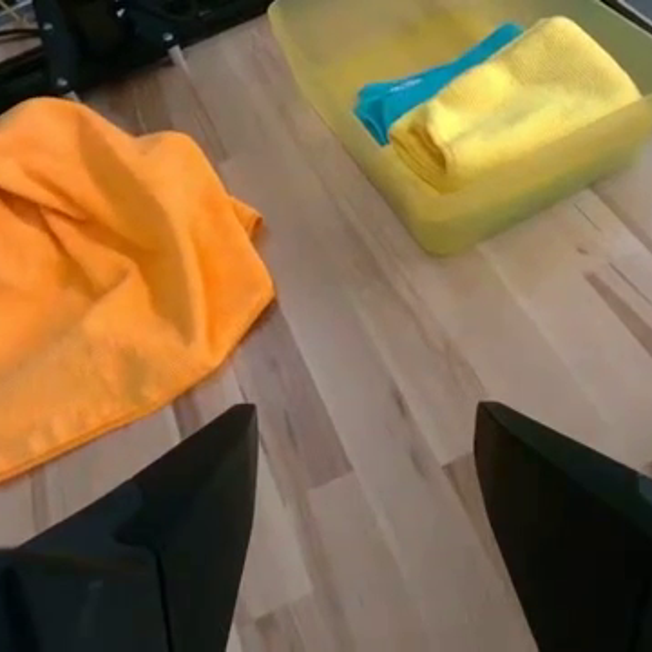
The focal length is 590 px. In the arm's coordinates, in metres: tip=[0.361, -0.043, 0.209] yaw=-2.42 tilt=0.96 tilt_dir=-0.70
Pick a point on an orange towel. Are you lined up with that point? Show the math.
Orange towel: at (111, 288)
Going straight down, the gripper lands at: (430, 607)
Offset right in the picture ≈ -0.196 m
Offset up in the picture ≈ 0.201 m
Picture right, in the arm's axes = (cos(yaw), sin(yaw)) = (cos(-2.42), sin(-2.42)) = (-0.751, -0.661)
Picture up, in the arm's axes = (-sin(yaw), cos(yaw)) = (0.661, -0.751)
Move = offset right * picture right + offset up * picture up = -0.196 * (-0.751, -0.661) + 0.201 * (0.661, -0.751) = (0.280, -0.021) m
New position = tip + move = (0.361, -0.043) + (0.280, -0.021) = (0.641, -0.064) m
Distance to move = sqrt(0.280^2 + (-0.021)^2) = 0.281 m
Lined up (within 0.02 m)? 0.281 >= 0.02, so no
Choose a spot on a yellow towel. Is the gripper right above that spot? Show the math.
Yellow towel: at (553, 82)
Going straight down, the gripper lands at: (430, 607)
Offset right in the picture ≈ 0.112 m
Offset up in the picture ≈ 0.298 m
Picture right, in the arm's axes = (cos(yaw), sin(yaw)) = (cos(-2.42), sin(-2.42)) = (-0.751, -0.661)
Picture up, in the arm's axes = (-sin(yaw), cos(yaw)) = (0.661, -0.751)
Move = offset right * picture right + offset up * picture up = 0.112 * (-0.751, -0.661) + 0.298 * (0.661, -0.751) = (0.113, -0.298) m
New position = tip + move = (0.361, -0.043) + (0.113, -0.298) = (0.474, -0.341) m
Distance to move = sqrt(0.113^2 + (-0.298)^2) = 0.319 m
Lined up (within 0.02 m)? 0.319 >= 0.02, so no
